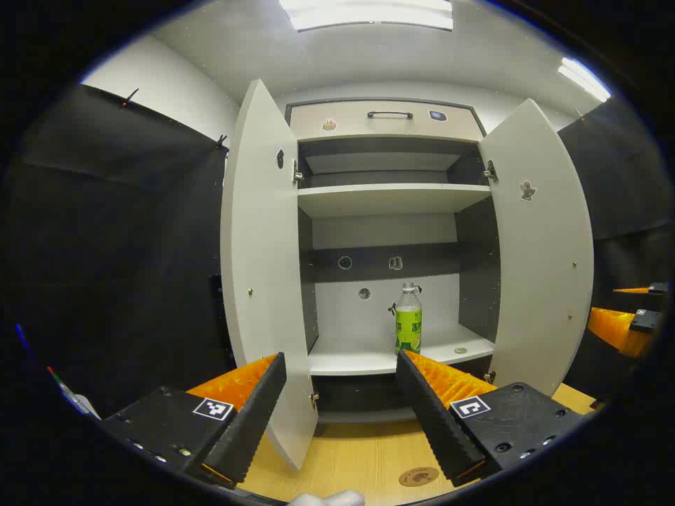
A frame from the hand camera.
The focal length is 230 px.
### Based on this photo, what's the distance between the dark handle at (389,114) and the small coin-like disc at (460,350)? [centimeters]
My estimate is 67.2 cm.

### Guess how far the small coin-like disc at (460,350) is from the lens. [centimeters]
45.4 cm.

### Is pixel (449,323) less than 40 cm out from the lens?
No

